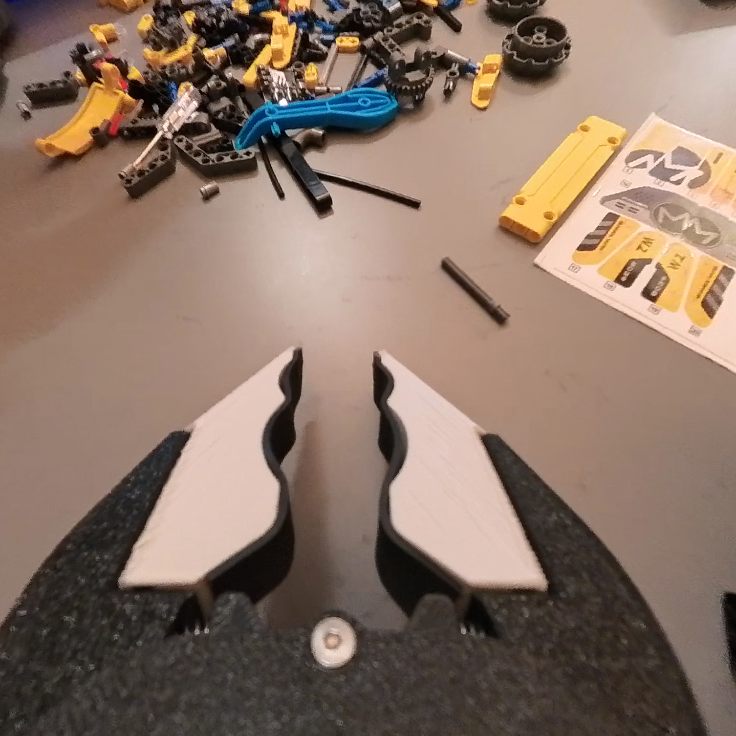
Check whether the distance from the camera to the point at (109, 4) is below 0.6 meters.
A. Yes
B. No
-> A
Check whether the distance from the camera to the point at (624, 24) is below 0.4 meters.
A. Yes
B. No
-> A
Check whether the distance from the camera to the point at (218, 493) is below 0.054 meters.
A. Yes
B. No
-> B
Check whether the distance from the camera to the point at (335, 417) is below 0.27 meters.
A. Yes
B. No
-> A
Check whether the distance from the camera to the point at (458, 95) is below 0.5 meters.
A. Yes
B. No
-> A
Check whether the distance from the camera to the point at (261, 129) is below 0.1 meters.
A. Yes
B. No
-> B
